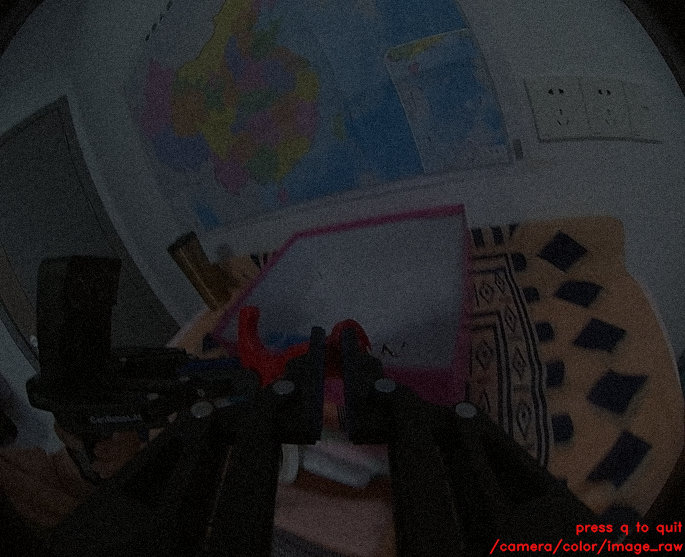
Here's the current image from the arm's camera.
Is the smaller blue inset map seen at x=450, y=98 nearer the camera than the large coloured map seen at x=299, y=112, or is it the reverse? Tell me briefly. The smaller blue inset map is closest.
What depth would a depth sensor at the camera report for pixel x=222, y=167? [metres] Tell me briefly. About 0.522 m from the camera.
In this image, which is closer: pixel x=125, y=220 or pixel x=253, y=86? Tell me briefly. Looks like pixel x=253, y=86.
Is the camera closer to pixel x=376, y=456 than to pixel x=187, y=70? yep
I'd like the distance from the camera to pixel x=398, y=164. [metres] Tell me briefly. Roughly 0.354 m.
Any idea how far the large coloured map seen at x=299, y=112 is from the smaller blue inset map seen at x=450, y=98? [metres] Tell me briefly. Estimated: 0.233 m.
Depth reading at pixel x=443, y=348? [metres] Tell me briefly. The depth is 0.274 m.
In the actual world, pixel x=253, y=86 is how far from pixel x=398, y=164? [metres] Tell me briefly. Roughly 0.289 m.
